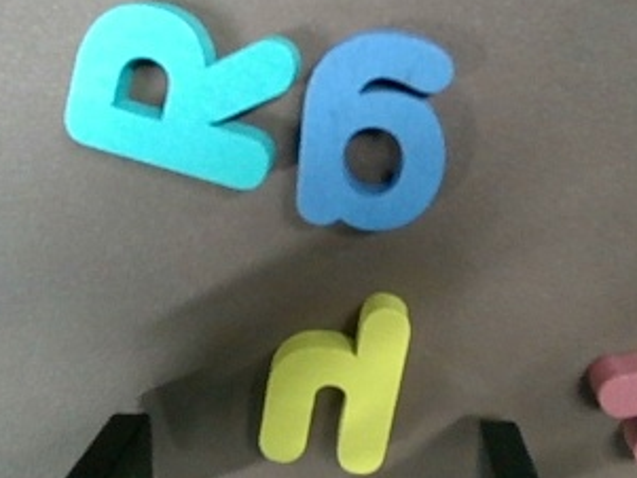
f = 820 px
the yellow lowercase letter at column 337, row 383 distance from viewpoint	14.8 centimetres.
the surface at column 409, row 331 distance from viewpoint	15.1 centimetres.
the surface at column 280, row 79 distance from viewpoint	12.9 centimetres.
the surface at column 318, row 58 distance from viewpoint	13.5 centimetres.
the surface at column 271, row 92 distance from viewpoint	13.0 centimetres.
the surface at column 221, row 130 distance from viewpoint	13.3 centimetres.
